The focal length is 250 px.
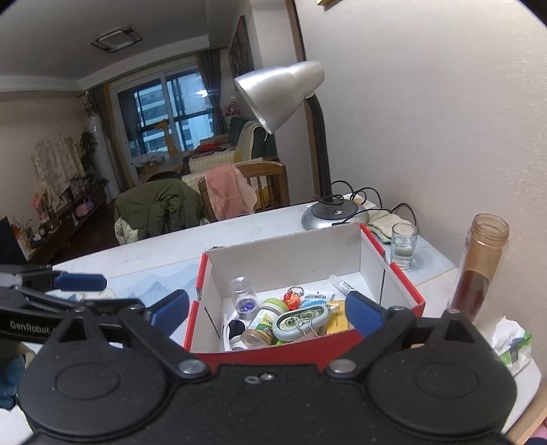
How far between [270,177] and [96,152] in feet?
13.914

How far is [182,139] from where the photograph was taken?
4554 mm

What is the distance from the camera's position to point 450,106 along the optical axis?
38.4 cm

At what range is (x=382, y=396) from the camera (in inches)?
1.70

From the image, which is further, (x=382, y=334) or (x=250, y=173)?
(x=250, y=173)

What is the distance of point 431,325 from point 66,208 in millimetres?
4131

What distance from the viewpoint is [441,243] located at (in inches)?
21.20

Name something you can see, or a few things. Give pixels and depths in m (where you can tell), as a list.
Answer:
- water glass [404,245]
- tissue pack [512,342]
- grey oval tin [302,319]: 0.338 m
- keychain [292,296]: 0.437 m
- tall amber bottle [478,270]: 0.253 m

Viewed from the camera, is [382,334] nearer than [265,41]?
Yes

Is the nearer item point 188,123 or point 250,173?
point 250,173

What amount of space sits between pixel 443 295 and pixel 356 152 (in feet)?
2.096

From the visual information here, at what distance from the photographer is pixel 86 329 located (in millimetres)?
66

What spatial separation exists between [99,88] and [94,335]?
5.499 m

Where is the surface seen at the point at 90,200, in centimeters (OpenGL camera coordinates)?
(-295.0, 55.0, -344.1)

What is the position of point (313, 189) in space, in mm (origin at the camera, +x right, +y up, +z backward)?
(430, 432, -2408)

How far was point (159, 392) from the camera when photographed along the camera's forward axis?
4.4cm

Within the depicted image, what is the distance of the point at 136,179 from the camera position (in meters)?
4.588

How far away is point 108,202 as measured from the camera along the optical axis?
13.534 feet
